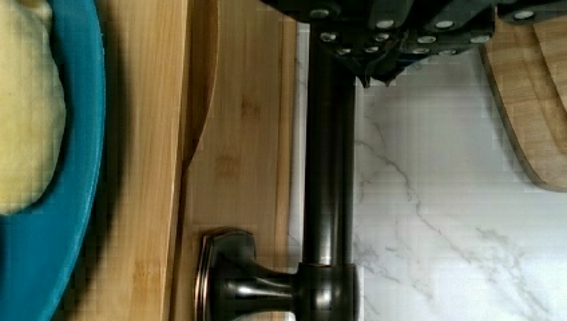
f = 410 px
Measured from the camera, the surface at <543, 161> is 0.20 meters away.
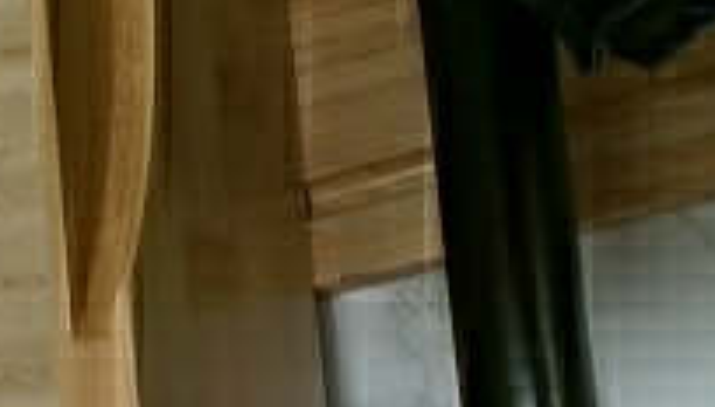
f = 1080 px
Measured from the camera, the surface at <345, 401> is 0.25 meters away.
